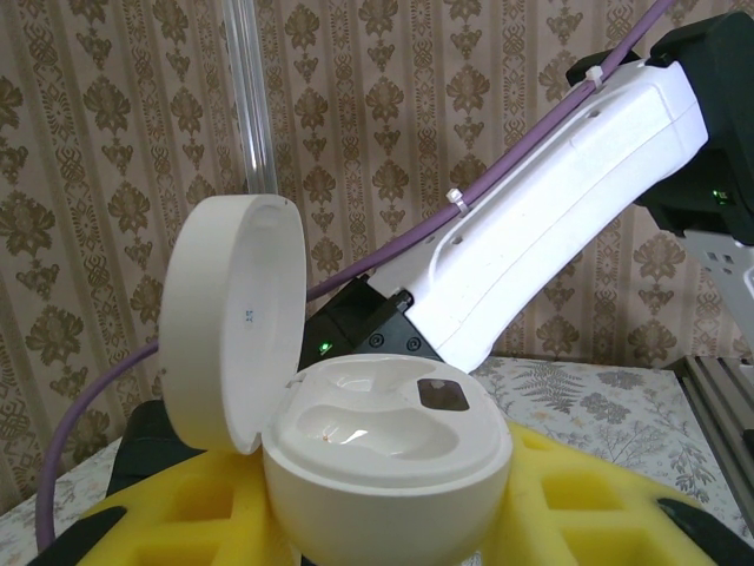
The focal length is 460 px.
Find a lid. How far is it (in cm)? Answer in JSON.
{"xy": [216, 350], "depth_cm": 5.5}
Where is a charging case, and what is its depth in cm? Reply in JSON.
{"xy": [389, 448], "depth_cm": 6.6}
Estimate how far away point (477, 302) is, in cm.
21.2
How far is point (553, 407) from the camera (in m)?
0.600
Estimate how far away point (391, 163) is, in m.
0.799
